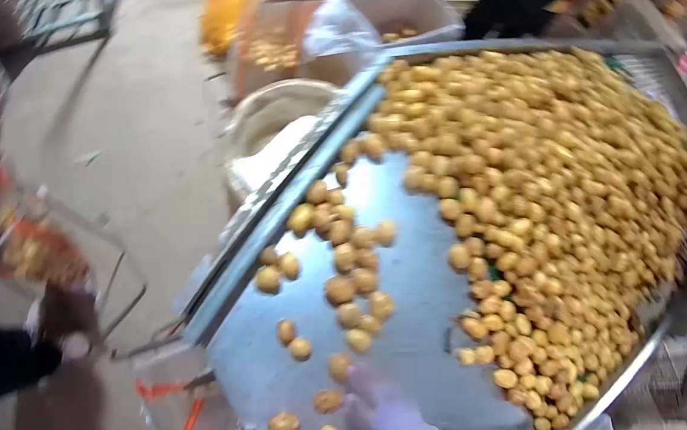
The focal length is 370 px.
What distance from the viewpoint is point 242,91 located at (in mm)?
1271

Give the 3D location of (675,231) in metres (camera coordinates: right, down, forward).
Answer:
(0.984, 0.053, 0.762)

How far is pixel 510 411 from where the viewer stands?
658mm

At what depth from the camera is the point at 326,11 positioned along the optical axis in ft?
3.420

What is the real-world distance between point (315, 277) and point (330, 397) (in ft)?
0.722

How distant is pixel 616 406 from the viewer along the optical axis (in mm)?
1489

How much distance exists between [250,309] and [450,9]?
4.376ft

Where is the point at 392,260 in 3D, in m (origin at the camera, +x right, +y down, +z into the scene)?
(0.094, 0.089, 0.708)

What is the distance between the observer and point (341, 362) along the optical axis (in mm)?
604

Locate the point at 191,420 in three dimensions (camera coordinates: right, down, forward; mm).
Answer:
(-424, 542, 816)

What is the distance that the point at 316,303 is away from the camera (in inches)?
25.58

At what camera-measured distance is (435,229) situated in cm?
75.8

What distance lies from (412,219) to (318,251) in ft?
0.689

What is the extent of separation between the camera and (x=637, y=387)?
4.625 feet

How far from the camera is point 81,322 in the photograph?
1044mm
